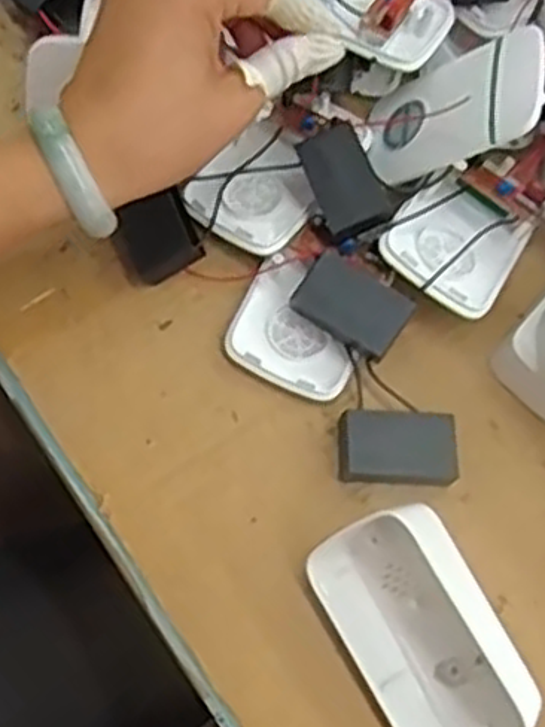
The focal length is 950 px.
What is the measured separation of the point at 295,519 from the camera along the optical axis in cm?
41.5

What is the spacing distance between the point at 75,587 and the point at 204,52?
0.366m

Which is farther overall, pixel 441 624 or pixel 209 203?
pixel 209 203

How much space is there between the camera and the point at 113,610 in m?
0.596

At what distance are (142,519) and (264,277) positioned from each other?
0.411 feet

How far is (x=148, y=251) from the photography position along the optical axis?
43.6cm

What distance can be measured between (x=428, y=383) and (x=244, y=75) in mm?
162

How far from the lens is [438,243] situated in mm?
450

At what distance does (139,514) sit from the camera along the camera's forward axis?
15.93 inches

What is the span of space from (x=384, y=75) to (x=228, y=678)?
0.994ft

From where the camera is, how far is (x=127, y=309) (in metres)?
0.438

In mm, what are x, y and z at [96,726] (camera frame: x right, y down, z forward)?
(-110, 225, 584)

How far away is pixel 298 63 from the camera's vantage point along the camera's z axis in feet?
1.325

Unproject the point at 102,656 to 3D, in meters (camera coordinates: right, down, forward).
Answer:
(-0.108, 0.184, 0.591)

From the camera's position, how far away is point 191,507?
0.408 meters

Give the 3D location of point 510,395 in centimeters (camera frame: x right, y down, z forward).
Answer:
(10.8, 1.4, 44.9)

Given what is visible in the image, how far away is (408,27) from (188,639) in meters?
0.302

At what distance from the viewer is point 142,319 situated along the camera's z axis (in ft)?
1.433

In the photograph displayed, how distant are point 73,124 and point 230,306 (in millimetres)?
119

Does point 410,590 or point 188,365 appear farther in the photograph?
point 188,365
